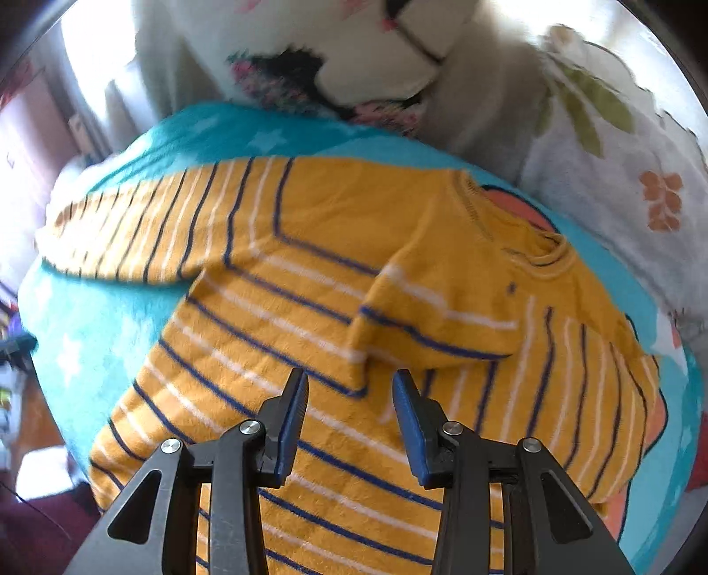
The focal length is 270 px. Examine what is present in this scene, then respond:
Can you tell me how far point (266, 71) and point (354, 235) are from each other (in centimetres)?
20.4

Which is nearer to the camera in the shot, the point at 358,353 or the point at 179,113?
the point at 358,353

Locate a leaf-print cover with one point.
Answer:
(619, 146)

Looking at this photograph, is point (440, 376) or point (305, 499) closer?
point (305, 499)

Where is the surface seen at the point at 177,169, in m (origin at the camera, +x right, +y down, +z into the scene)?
(-0.214, -0.159, 0.259)

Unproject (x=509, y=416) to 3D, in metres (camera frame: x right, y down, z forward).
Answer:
(0.108, 0.080, 0.151)

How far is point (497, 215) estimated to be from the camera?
8.74 inches

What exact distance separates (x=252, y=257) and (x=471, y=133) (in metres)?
0.28

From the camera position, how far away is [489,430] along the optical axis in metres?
0.15

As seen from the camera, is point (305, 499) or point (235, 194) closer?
point (305, 499)

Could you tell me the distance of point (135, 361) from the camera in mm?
168

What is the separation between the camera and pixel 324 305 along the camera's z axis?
184 millimetres

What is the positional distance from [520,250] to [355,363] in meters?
0.18

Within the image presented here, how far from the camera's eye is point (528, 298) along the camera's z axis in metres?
0.19

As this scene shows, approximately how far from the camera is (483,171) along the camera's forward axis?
281mm

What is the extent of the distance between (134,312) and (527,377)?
32.1 cm

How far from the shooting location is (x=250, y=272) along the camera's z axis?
19.5 centimetres

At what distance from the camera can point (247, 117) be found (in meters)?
0.31
